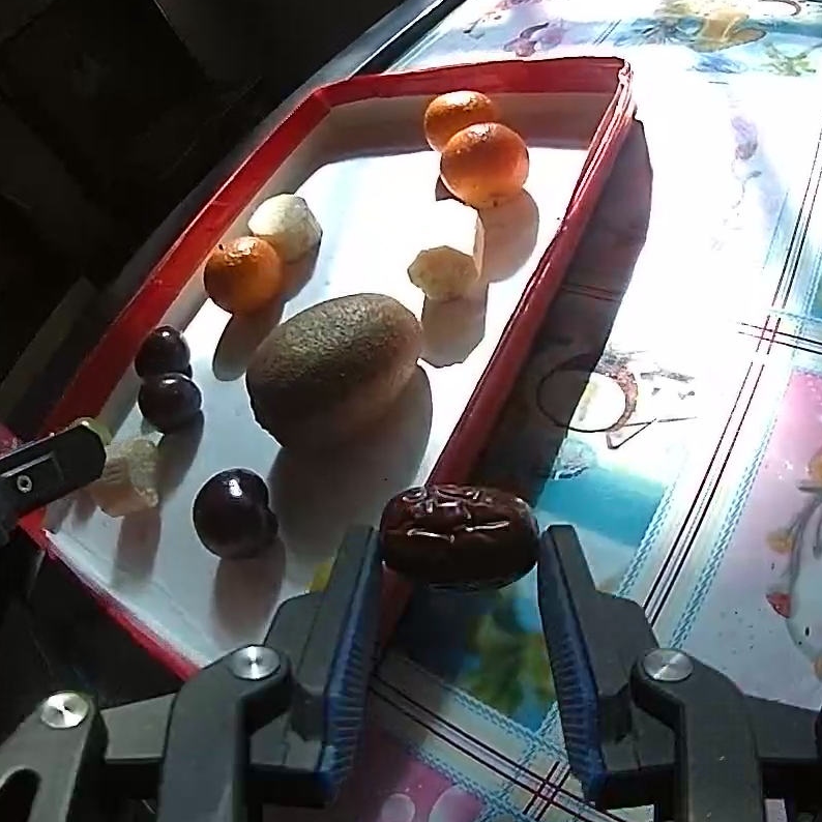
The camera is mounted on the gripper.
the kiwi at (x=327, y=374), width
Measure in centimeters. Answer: 5.9 centimeters
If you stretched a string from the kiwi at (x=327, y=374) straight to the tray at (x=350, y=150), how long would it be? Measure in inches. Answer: 8.0 inches
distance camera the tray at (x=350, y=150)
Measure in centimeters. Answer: 34.5 centimeters
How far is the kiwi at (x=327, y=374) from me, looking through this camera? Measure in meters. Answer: 0.192 meters
